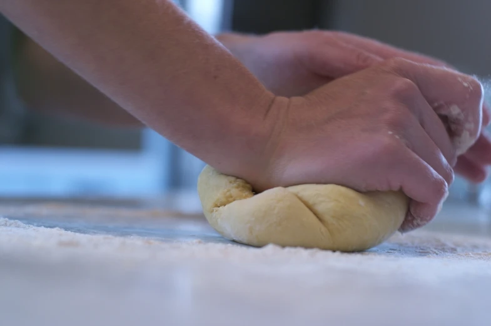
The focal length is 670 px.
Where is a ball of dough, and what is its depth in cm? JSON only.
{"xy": [299, 213], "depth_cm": 45.8}
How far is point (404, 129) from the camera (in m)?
0.48
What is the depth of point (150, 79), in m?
0.47
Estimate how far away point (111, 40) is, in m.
0.46
